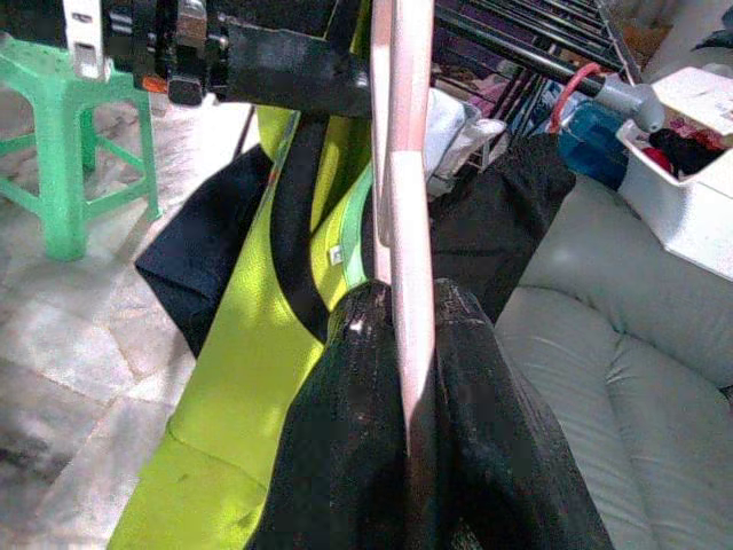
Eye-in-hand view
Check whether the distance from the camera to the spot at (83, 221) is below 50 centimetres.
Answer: nope
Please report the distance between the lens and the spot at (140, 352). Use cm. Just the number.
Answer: 91.9
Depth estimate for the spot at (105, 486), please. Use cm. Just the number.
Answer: 74.4
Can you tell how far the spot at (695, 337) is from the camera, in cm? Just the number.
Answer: 83.5
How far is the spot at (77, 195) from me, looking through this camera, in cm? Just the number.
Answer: 97.5
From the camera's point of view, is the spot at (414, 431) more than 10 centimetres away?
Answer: nope
